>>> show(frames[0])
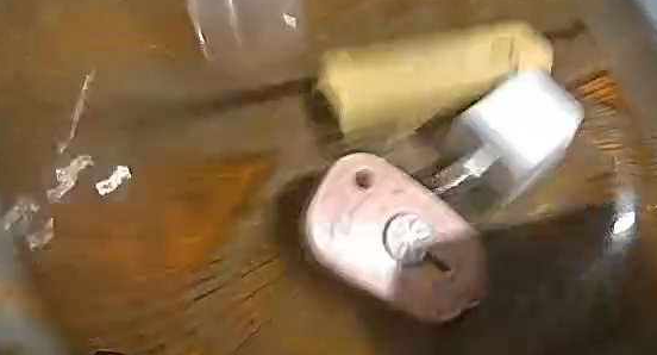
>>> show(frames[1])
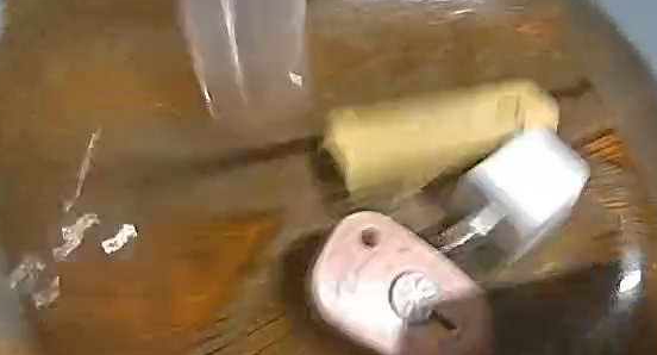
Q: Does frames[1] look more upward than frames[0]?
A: yes
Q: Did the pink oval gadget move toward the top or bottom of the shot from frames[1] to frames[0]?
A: top
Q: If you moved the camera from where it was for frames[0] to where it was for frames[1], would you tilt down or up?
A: up
